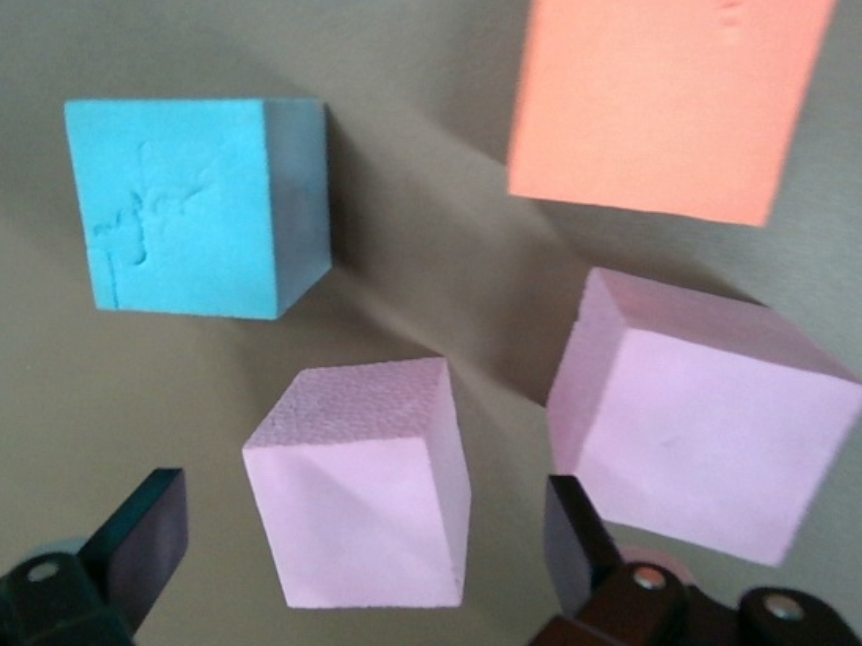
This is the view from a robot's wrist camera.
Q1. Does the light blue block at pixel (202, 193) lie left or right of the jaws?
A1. left

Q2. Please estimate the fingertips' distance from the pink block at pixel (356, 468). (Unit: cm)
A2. around 2.0 cm

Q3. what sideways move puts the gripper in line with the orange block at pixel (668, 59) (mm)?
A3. right 71 mm

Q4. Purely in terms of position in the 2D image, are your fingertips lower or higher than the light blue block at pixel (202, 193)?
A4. lower

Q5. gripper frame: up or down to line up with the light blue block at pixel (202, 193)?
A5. up

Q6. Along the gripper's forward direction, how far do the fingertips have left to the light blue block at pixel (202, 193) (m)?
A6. around 0.012 m

